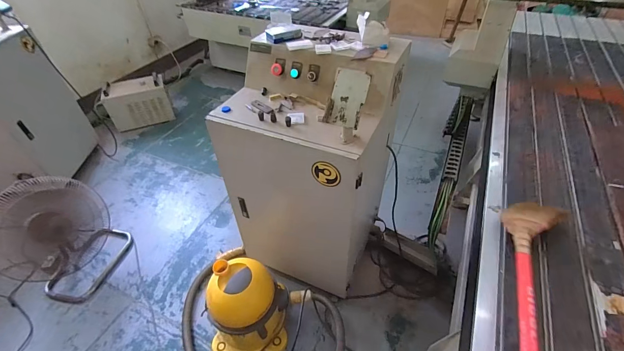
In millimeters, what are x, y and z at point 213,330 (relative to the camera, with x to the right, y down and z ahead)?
(-459, 725, 1419)

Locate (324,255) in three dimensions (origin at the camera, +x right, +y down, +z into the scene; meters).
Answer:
(0.060, 0.368, 1.405)

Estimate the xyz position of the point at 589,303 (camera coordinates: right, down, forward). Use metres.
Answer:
(0.672, 0.311, 0.739)

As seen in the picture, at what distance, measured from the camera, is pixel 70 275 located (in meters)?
1.64

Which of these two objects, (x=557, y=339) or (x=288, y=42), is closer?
(x=557, y=339)

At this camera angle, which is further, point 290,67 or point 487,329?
point 290,67

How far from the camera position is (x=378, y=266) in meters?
1.62

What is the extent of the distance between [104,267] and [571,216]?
211.4cm

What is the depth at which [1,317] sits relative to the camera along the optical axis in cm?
148.5

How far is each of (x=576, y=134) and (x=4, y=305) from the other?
9.016 ft

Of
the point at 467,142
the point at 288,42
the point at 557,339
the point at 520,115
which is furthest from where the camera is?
the point at 467,142

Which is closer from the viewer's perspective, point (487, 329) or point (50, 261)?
point (487, 329)

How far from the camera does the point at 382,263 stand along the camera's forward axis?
5.346 ft

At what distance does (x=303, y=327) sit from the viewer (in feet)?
4.59

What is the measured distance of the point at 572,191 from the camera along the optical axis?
3.259 ft

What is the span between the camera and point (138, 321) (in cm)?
146.0

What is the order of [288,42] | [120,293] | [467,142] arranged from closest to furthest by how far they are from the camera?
[288,42] → [120,293] → [467,142]

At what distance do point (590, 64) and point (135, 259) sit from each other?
2.75m

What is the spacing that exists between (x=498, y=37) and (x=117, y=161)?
8.868ft

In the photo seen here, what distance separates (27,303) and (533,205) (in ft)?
7.46

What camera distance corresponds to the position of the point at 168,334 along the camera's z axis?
1415mm

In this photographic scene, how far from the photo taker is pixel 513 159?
1124mm

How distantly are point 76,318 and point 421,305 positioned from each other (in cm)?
167.5
